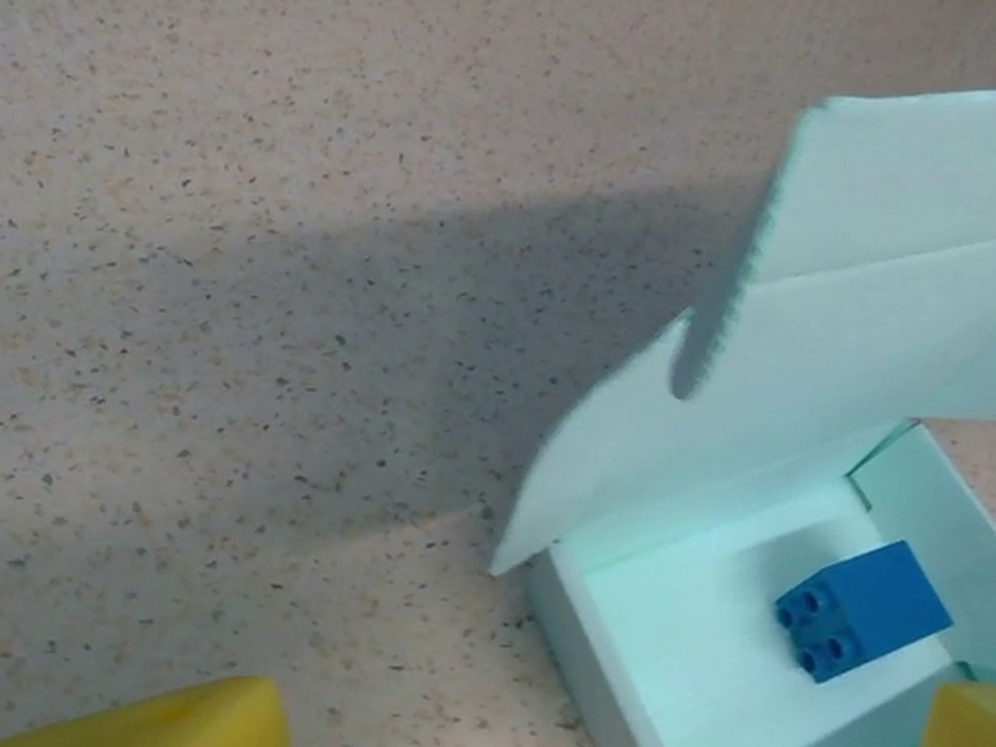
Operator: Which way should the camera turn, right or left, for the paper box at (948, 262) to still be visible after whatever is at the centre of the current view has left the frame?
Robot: Right.
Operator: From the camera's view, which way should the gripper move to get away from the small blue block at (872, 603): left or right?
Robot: Left.
